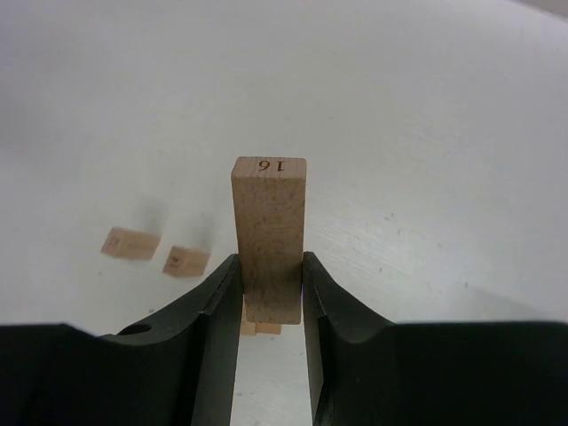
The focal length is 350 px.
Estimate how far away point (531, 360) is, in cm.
3.1
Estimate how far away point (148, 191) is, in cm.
38.5
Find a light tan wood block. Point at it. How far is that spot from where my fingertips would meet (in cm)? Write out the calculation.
Where the fingertips would meet: pixel (273, 260), depth ≈ 14.9 cm
Light tan wood block: pixel (269, 185), depth ≈ 11.8 cm
Forward = object depth − fingertip depth = 11.8 − 14.9 = -3.1 cm
Right of the fingertips ≈ 0.0 cm
Down from the fingertips ≈ -2.9 cm
Straight-line distance = √(forward² + right² + down²) = √((-3.1)² + 0.0² + (-2.9)²) = 4.2 cm
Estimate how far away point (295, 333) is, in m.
0.353
